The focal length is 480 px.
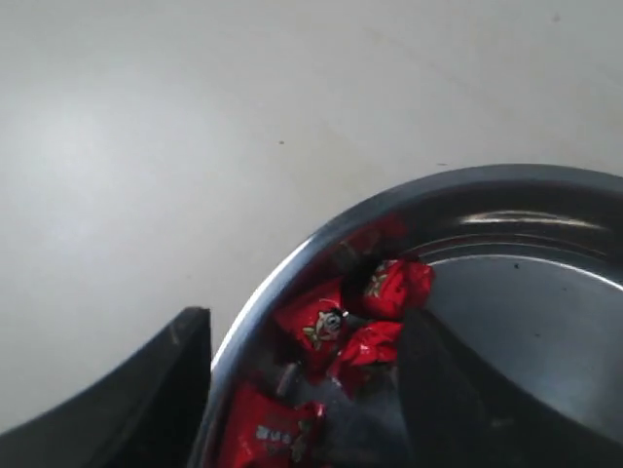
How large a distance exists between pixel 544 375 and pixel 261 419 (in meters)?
0.108

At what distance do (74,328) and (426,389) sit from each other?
16.7cm

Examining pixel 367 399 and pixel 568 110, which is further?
pixel 568 110

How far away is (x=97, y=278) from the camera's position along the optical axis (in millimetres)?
215

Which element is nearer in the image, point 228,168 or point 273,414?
point 273,414

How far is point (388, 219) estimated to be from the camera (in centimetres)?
18.1

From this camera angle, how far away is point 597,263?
194 mm

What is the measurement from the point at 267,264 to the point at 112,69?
0.446 feet

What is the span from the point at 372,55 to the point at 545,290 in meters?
0.136

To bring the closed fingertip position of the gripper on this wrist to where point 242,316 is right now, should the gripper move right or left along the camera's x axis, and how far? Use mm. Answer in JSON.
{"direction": "left", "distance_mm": 23}

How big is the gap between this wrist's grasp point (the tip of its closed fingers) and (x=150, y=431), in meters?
0.051

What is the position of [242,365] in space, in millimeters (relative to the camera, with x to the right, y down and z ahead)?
(-23, 51, 163)

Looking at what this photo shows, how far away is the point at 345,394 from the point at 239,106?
142 millimetres

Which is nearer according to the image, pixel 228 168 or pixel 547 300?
pixel 547 300

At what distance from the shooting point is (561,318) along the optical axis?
19.1 centimetres

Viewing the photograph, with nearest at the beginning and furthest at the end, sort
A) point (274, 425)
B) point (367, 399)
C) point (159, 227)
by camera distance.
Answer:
point (274, 425) → point (367, 399) → point (159, 227)

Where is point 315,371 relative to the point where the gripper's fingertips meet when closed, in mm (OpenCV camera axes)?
(3, 28, 63)

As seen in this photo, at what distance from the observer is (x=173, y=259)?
0.215 metres

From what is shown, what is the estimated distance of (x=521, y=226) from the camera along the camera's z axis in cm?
19.3

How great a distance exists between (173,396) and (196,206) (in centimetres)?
14.2

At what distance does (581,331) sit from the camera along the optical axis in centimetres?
18.8

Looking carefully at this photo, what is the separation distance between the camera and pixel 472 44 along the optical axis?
240mm

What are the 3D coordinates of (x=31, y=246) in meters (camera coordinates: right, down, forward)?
(-0.128, 0.015, 0.223)

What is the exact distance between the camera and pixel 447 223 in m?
0.192

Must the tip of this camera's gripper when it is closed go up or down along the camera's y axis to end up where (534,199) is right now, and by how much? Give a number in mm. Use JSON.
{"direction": "up", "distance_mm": 37}

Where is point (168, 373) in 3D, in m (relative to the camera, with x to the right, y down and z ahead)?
(-0.025, 0.028, 0.085)

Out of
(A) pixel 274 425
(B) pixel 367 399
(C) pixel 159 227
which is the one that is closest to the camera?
(A) pixel 274 425
